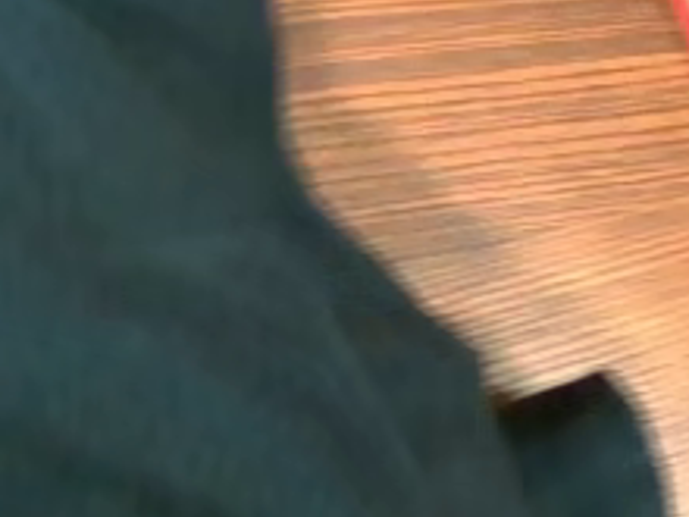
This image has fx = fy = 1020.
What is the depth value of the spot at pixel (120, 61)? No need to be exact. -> Approx. 8 inches.
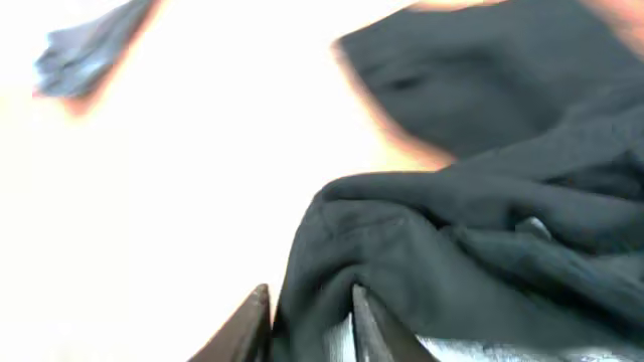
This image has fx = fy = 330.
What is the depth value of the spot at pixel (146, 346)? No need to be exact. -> Approx. 11 inches.
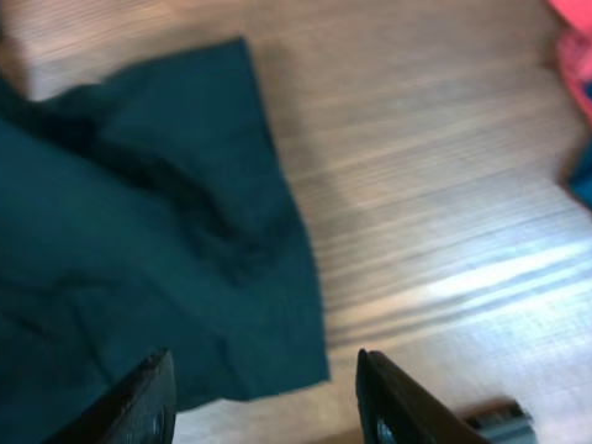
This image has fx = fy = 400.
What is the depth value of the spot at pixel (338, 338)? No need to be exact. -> Approx. 12 inches.
